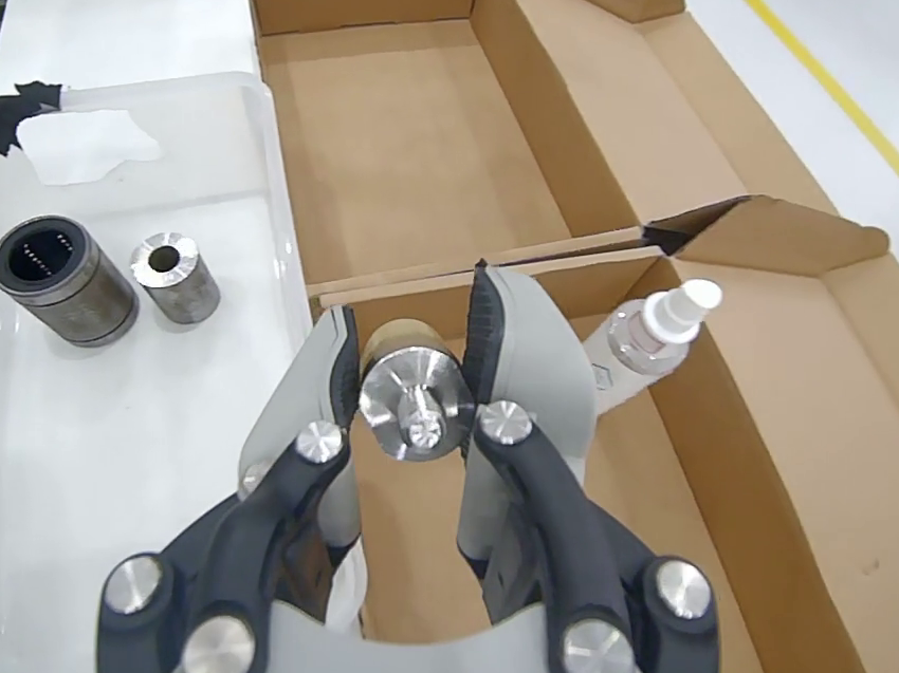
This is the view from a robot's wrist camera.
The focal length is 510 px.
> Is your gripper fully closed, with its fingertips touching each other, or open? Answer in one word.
Open
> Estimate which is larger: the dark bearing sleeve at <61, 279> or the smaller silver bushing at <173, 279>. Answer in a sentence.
I'd go with the dark bearing sleeve.
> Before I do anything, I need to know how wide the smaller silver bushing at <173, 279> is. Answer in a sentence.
It measures about 3.5cm.
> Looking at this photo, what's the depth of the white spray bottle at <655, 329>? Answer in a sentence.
That's 22.2cm.
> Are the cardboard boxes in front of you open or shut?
They are open.
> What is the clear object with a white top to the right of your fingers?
It is a small plastic bottle with a white cap.
